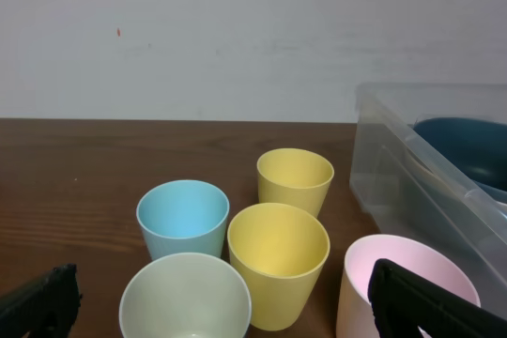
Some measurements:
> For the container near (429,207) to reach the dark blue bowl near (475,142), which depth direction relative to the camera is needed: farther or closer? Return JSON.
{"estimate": "farther"}
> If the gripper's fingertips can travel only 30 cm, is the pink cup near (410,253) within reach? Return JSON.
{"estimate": true}
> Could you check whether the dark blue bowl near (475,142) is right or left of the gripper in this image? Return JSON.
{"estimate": "right"}
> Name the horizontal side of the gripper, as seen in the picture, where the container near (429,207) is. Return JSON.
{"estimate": "right"}
